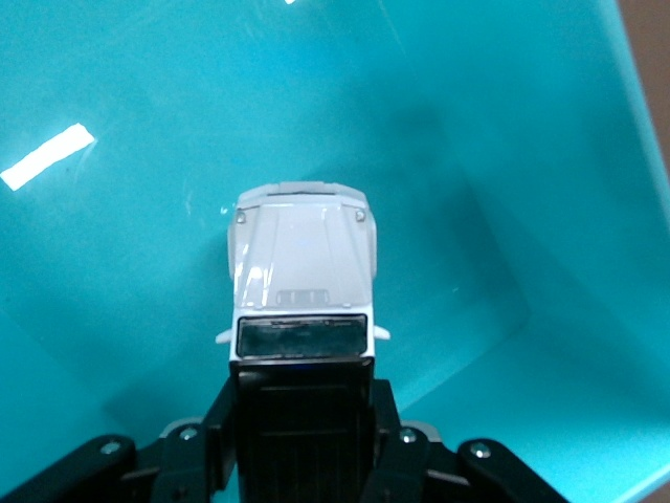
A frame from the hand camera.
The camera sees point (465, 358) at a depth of 23.7 cm.
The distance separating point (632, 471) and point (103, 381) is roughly 23.2 cm.
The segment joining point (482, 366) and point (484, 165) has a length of 11.6 cm.
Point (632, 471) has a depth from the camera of 15.4 cm.
